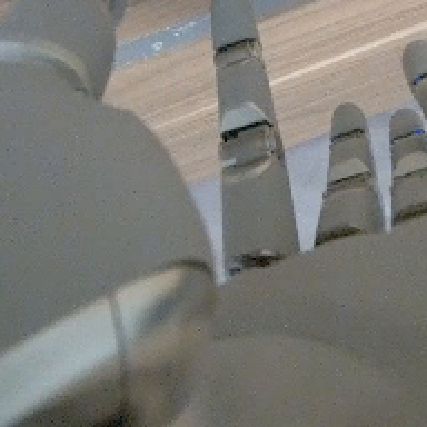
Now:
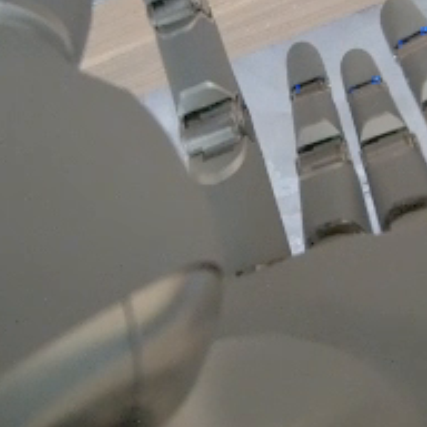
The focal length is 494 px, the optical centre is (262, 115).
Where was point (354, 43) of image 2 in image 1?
hidden
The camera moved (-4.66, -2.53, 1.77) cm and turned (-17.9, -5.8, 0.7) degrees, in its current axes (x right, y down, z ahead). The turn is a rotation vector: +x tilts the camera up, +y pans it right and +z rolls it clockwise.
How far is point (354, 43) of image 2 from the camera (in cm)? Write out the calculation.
Match in image 1: hidden, so can't triangulate
Depth by eye ≈ 45.8 cm
